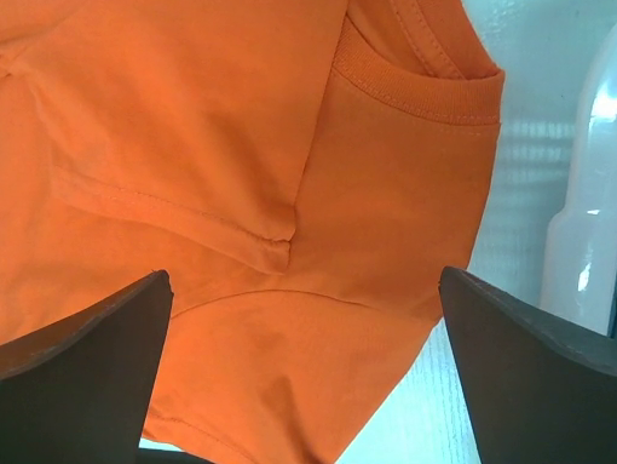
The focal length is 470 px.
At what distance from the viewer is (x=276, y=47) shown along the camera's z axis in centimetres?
22.2

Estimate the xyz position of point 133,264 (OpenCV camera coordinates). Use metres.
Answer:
(-0.105, 0.020, 0.284)

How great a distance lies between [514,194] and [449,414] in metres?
0.129

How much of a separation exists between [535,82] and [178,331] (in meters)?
0.234

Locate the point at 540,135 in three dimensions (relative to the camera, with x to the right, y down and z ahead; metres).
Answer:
(0.103, -0.043, 0.209)

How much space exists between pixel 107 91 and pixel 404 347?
21.1 cm

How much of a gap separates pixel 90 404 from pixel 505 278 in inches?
7.75

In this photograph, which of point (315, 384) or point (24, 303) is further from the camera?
point (24, 303)

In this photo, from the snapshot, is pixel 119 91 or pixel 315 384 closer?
pixel 119 91

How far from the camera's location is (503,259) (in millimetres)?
229

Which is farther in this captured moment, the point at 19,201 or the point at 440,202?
the point at 19,201

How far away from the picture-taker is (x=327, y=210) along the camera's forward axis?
0.241 meters

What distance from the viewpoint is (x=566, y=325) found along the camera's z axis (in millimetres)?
96

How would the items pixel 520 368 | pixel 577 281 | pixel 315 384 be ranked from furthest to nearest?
pixel 315 384
pixel 577 281
pixel 520 368

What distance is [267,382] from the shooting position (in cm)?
28.4

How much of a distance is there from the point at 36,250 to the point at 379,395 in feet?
0.758

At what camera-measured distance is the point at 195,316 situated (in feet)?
0.927

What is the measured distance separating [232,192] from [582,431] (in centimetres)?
20.2

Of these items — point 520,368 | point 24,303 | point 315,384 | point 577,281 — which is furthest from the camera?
point 24,303

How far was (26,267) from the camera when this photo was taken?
307mm

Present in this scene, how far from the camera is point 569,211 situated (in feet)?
0.387

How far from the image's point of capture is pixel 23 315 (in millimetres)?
320

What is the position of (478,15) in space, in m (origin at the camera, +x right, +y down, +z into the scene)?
(0.073, -0.093, 0.201)
